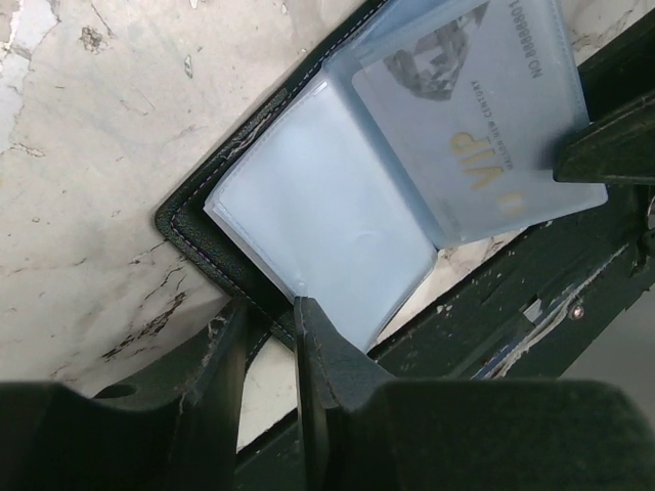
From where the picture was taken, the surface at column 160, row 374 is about 8 cm away.
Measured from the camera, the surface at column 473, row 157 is 16 cm away.
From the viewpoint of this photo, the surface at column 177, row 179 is 13 cm away.
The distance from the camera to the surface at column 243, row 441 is 17 cm.
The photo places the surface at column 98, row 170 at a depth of 11 cm.
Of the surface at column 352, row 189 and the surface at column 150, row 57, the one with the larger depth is the surface at column 352, row 189.
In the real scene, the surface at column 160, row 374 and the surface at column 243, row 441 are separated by 10 cm, point to point.
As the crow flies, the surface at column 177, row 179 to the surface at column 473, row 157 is 10 cm.
